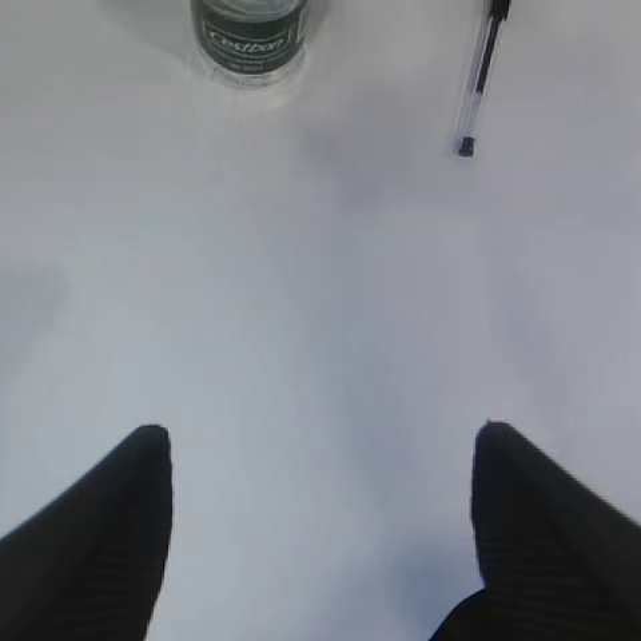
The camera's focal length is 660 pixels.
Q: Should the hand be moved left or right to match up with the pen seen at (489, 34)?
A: Right
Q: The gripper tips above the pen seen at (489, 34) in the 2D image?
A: No
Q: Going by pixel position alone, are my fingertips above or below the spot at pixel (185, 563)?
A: Above
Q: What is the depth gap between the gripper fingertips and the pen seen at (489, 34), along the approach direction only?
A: 31.1 centimetres
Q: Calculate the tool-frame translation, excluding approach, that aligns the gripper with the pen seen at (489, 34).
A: 9.9 centimetres to the right; 7.8 centimetres up
